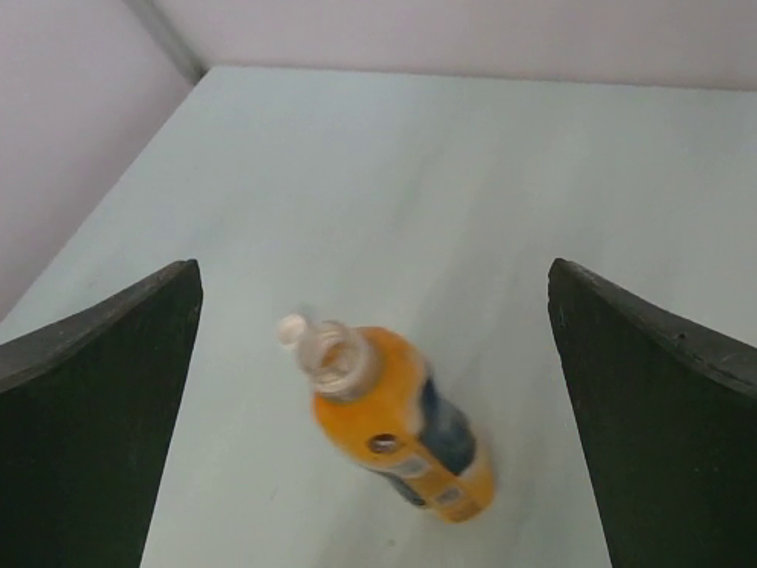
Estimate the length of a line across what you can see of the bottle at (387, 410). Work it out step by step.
True size ≈ 5.6 cm
Edge pixels: (338, 446), (432, 379)
Size in the image = √((432 - 338)² + (446 - 379)²) = 115 px
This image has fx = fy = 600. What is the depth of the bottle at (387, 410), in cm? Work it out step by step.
Depth = focal length × true size / size in the image = 600 × 5.6 / 115 = 29.2 cm
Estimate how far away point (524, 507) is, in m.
0.39
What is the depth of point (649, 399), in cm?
9.4
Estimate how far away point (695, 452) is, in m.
0.08
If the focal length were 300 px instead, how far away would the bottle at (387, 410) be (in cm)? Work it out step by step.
Depth = focal length × true size / size in the image = 300 × 5.6 / 115 = 14.6 cm
